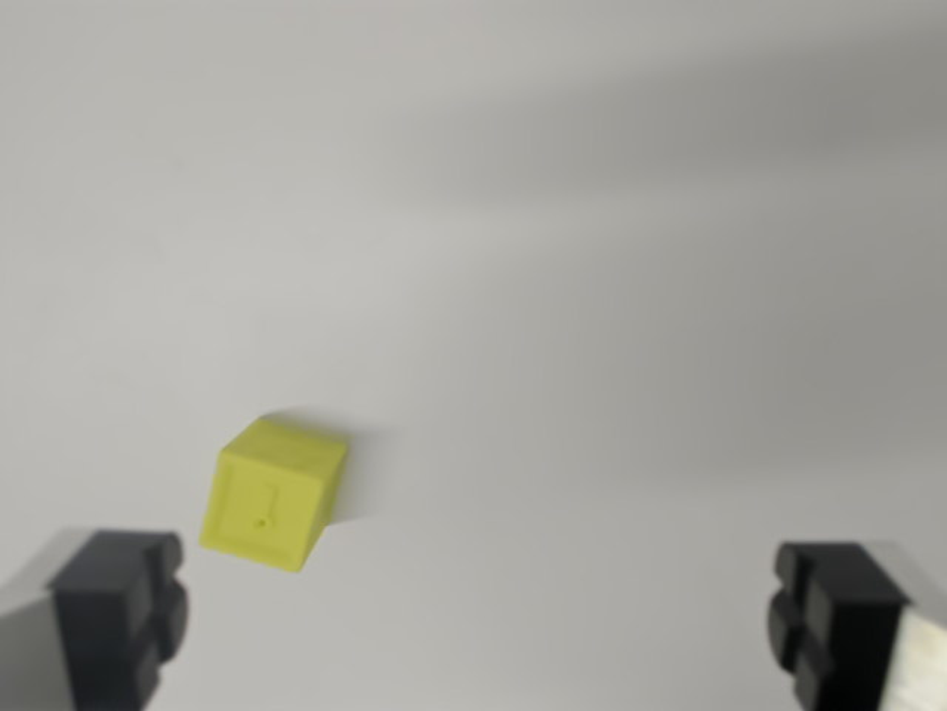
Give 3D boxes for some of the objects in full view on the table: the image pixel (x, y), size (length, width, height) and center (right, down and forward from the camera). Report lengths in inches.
yellow cube: [275, 485]; [2.3, 2.3, 2.0]; [-4.1, 2.8, 16.1] in

